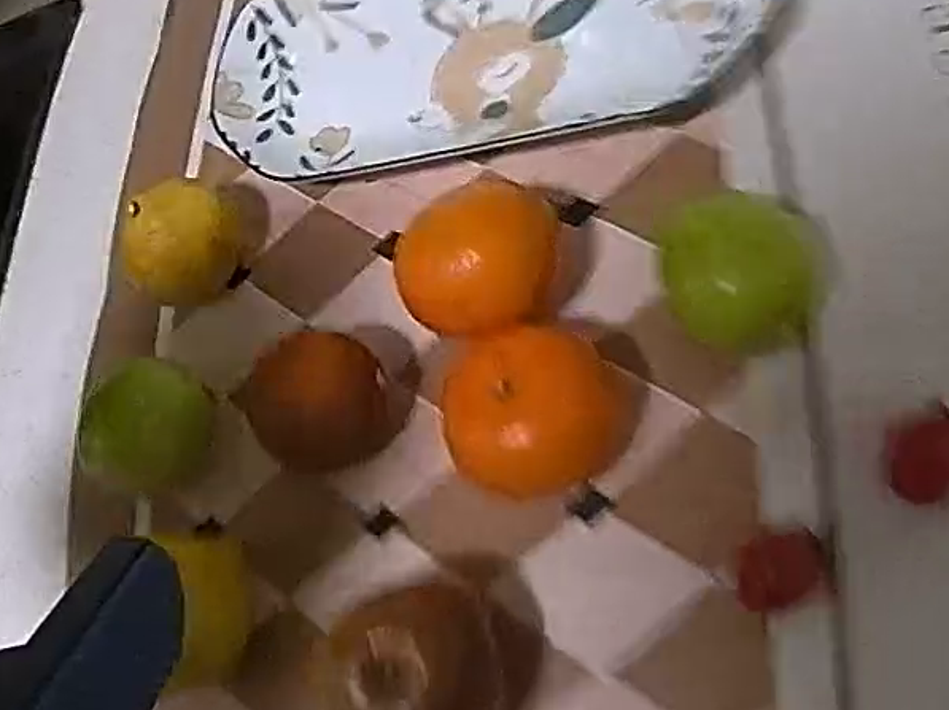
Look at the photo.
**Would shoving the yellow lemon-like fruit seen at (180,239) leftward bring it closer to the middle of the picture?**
no

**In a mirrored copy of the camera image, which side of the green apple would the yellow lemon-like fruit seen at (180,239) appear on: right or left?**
right

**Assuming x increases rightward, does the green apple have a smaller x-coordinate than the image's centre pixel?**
no

